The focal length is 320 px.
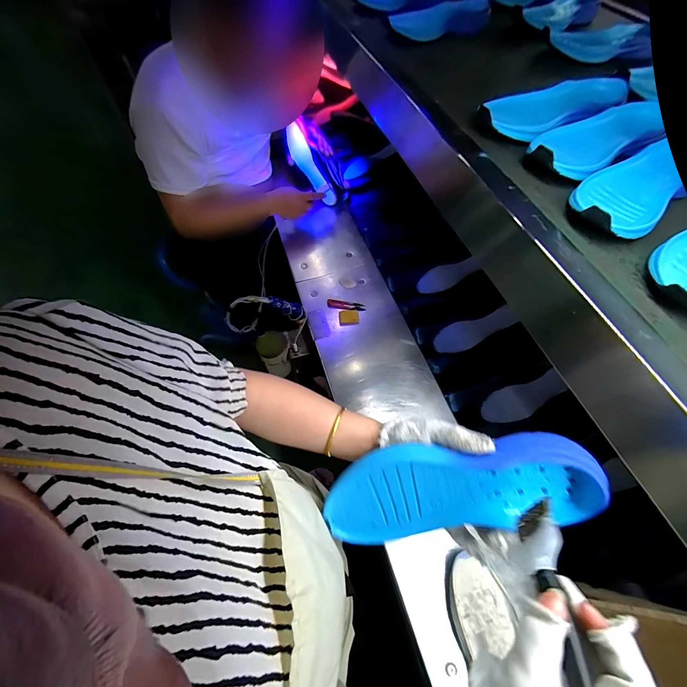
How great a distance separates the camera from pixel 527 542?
26.6cm

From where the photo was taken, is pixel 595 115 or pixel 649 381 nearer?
pixel 649 381

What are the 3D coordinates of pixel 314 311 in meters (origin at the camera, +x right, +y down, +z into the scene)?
(-0.078, -0.085, 0.857)

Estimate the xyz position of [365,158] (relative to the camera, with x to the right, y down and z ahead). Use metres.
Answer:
(0.087, -0.719, 1.247)

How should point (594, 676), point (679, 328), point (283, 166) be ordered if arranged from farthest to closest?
point (283, 166) > point (679, 328) > point (594, 676)

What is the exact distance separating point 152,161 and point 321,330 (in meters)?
0.600

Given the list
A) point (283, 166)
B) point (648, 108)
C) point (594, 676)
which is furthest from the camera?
point (283, 166)

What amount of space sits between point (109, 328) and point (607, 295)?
0.459m

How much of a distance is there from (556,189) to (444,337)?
0.454m

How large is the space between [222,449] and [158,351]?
9.3cm

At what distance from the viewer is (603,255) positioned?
0.386m

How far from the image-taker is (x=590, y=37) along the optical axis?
0.702 m

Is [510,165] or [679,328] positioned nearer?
[679,328]

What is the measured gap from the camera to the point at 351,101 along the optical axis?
1461 millimetres

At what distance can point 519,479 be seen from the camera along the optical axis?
12.26 inches

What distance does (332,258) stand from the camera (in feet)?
3.120

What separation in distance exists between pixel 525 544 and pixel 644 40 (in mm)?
1043

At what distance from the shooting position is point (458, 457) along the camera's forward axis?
0.310m

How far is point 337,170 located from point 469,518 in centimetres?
102.3

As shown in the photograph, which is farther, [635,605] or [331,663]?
[635,605]

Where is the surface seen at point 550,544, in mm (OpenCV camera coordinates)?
(163, 158, 254)

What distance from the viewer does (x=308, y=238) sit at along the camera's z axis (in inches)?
40.33

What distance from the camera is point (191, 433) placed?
0.762 feet
